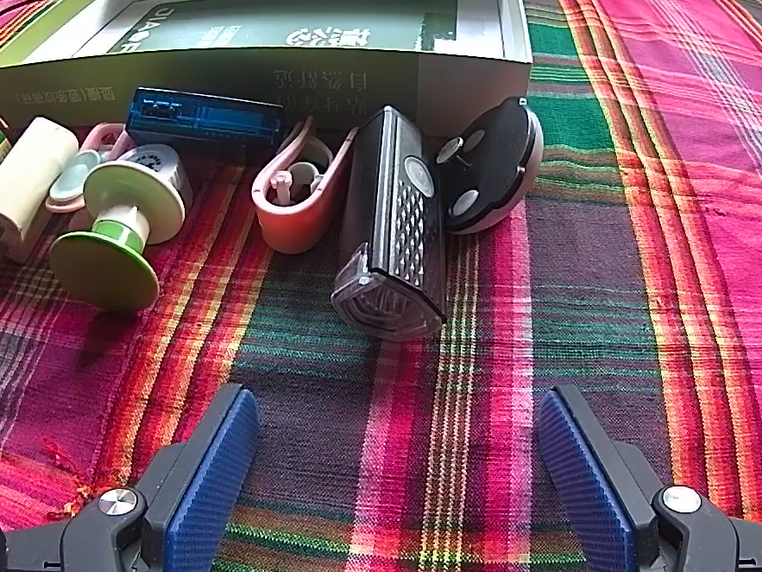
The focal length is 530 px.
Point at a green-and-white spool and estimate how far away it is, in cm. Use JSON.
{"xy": [122, 217], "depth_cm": 13.3}
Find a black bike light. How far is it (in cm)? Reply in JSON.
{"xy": [393, 225], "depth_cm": 12.6}
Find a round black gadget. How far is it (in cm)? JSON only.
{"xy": [493, 165], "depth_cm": 14.6}
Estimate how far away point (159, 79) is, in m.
0.18
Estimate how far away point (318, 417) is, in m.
0.12
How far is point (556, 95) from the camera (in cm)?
21.0
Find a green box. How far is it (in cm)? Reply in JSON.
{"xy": [467, 70], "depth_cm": 16.5}
